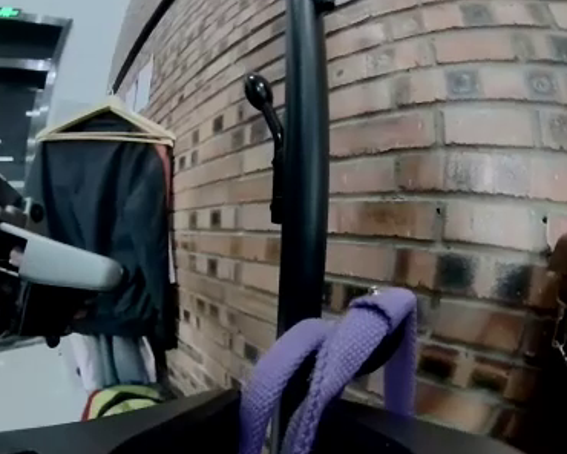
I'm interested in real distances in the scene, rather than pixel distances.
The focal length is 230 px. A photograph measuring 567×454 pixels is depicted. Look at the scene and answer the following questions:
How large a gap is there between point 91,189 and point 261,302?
61.5 centimetres

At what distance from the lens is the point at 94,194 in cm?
58.4

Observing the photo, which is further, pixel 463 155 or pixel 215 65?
pixel 215 65

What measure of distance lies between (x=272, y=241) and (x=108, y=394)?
0.788 meters

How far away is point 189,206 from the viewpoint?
65.2 cm

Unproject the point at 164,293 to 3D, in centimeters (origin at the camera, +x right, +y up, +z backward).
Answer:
(-37.5, -20.0, -65.5)

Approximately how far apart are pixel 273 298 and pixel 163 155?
0.593 meters

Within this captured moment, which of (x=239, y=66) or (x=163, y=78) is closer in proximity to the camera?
(x=239, y=66)

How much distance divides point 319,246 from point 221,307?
50.0cm

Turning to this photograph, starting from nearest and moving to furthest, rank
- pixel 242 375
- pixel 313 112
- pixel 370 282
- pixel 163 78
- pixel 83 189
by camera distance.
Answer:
pixel 313 112, pixel 370 282, pixel 242 375, pixel 83 189, pixel 163 78

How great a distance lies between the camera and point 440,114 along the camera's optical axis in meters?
0.273

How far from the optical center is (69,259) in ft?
0.418

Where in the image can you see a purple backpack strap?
(340, 353)

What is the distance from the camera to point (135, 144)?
67.1 centimetres

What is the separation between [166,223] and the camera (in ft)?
2.237

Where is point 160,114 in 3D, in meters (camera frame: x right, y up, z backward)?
(-0.473, 0.462, -0.835)

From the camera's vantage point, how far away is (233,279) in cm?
51.7

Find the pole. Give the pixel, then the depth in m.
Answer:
(304,158), 0.122 m

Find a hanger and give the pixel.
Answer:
(106, 135)

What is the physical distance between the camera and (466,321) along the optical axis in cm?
23.6
